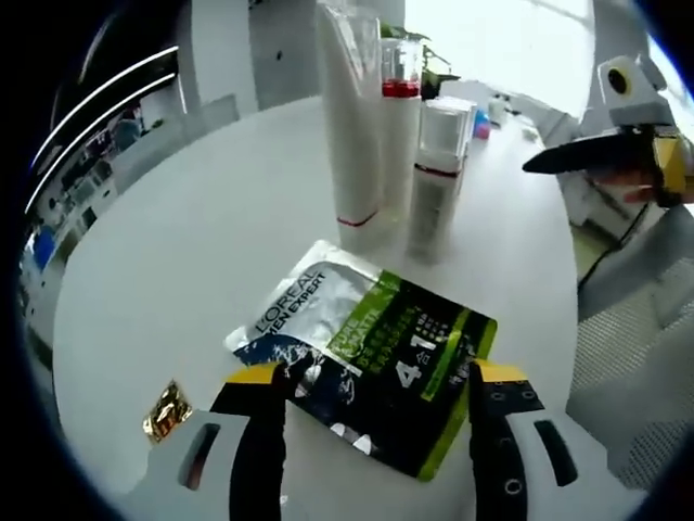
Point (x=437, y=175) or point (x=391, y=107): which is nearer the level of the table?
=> point (x=437, y=175)
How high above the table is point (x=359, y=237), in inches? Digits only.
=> 0.7
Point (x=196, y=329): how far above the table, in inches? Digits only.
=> 0.0
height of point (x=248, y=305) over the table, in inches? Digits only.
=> 0.0
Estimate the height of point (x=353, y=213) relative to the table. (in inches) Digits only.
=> 1.7
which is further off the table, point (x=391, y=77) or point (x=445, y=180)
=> point (x=391, y=77)
